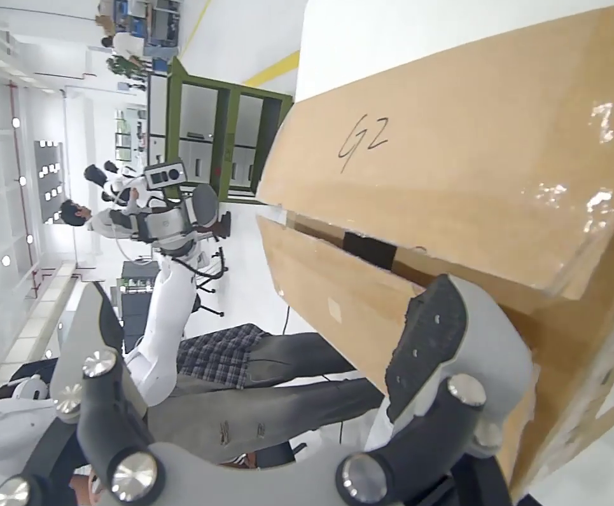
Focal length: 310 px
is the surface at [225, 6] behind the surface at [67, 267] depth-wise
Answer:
Nope.
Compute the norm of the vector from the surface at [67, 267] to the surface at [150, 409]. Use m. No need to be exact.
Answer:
A straight line from the surface at [67, 267] to the surface at [150, 409] would be 5.8m long.
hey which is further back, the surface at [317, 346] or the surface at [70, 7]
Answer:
Of the surface at [317, 346] and the surface at [70, 7], the one sitting further away is the surface at [70, 7].
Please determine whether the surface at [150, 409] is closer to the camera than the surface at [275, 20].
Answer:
Yep.
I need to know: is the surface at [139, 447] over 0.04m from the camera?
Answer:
Yep.
